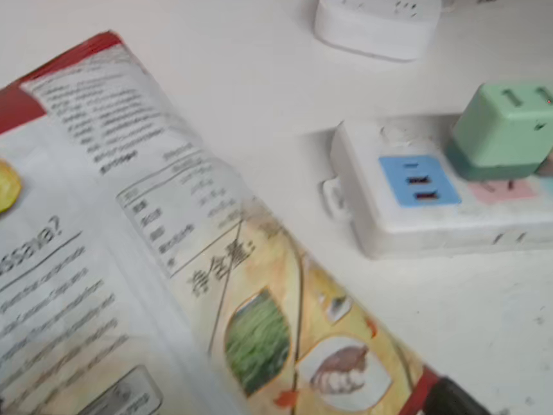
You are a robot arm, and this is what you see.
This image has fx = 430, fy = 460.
1. From this vantage point, how far off is pixel x=527, y=42? Roughly is fine. Spell it out.
forty-one centimetres
2. What is the distance between the camera and pixel x=359, y=391? Roughly is fine. Spell it out.
eighteen centimetres
3. Between pixel x=155, y=365 and pixel x=85, y=74, how far is it? Roughly is fine. Spell it out.
fourteen centimetres
4. Q: distance between pixel x=269, y=63 and pixel x=527, y=42? Roughly is fine. Spell it out.
twenty-three centimetres
